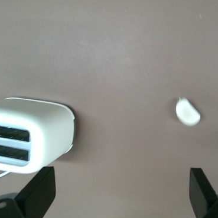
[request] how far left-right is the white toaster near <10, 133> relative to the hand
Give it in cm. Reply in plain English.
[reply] Should be 26.7 centimetres left.
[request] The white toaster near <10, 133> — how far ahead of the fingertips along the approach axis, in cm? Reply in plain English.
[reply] 33.0 centimetres in the pointing direction.
